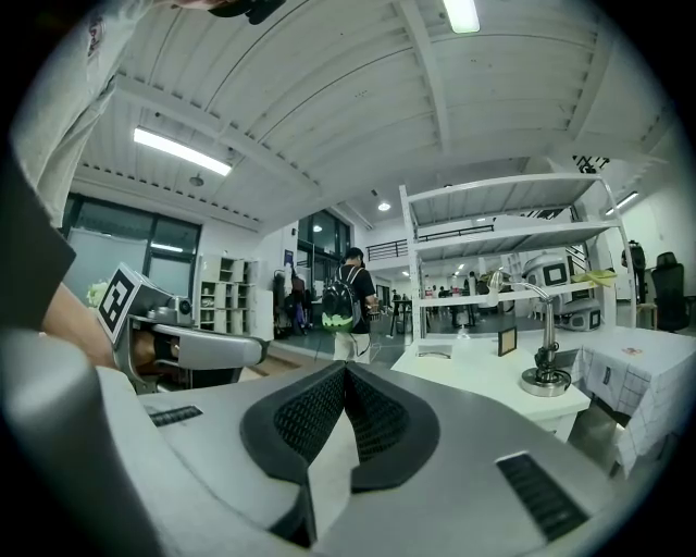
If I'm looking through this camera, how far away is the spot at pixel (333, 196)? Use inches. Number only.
92
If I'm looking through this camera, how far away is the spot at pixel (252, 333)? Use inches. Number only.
102
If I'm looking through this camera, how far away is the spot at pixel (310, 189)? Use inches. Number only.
91
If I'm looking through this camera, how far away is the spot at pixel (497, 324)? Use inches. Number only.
113
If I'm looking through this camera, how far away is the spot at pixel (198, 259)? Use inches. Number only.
92
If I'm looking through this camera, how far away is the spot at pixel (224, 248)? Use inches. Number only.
110
